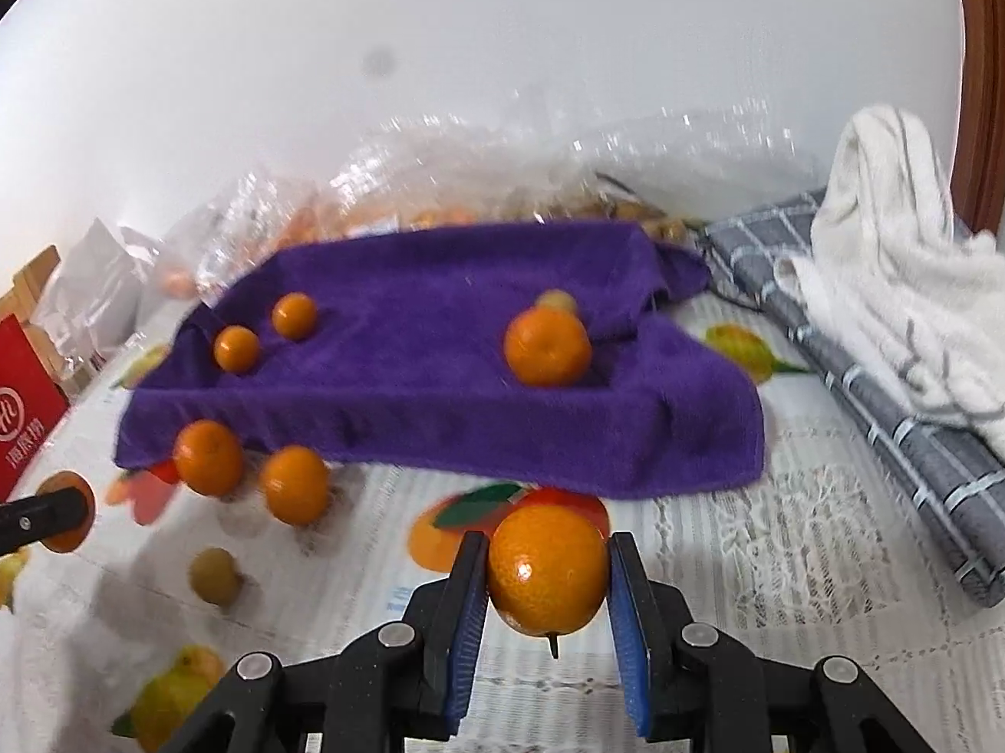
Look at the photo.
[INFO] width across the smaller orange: 0.028 m
